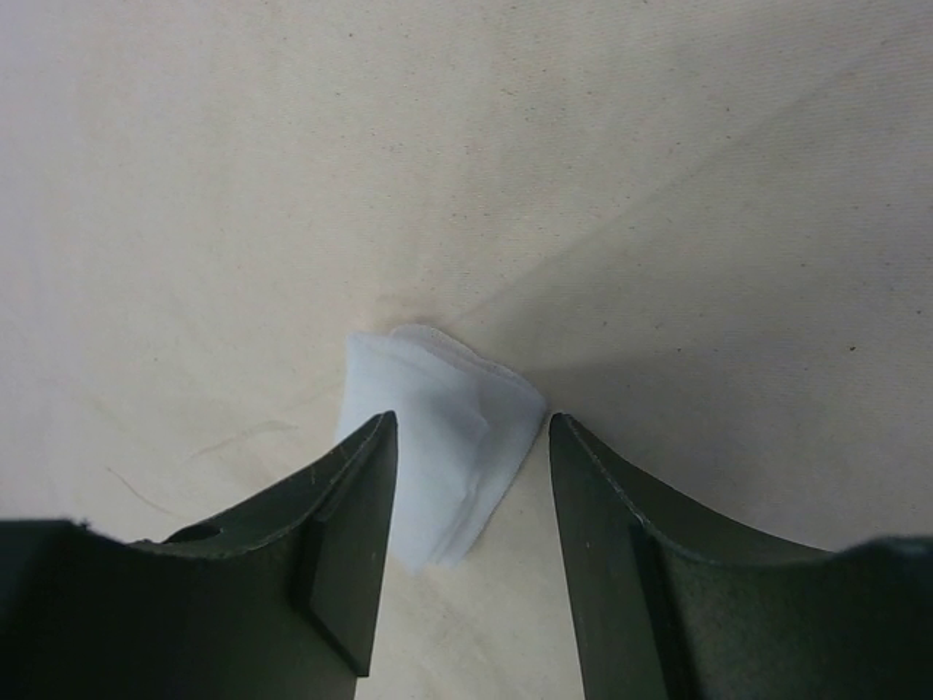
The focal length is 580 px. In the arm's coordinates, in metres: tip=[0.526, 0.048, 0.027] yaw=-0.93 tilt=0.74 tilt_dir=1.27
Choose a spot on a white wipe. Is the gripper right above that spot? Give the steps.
White wipe: pixel (468, 411)
Where the gripper would land: (487, 417)
Gap right in the image ≈ -0.006 m
Gap up in the image ≈ 0.001 m
Image right, in the arm's axes = (cos(yaw), sin(yaw)) = (cos(-0.93), sin(-0.93)) = (0.598, -0.802)
Image up, in the arm's axes = (-sin(yaw), cos(yaw)) = (0.802, 0.598)
Move = gap right × image right + gap up × image up = -0.006 × (0.598, -0.802) + 0.001 × (0.802, 0.598) = (-0.003, 0.005) m
Target = tip + move = (0.526, 0.048) + (-0.003, 0.005) = (0.523, 0.053) m
Length of the move = √((-0.003)² + 0.005²) = 0.006 m
Lined up (within 0.02 m)? 0.006 < 0.02, so yes
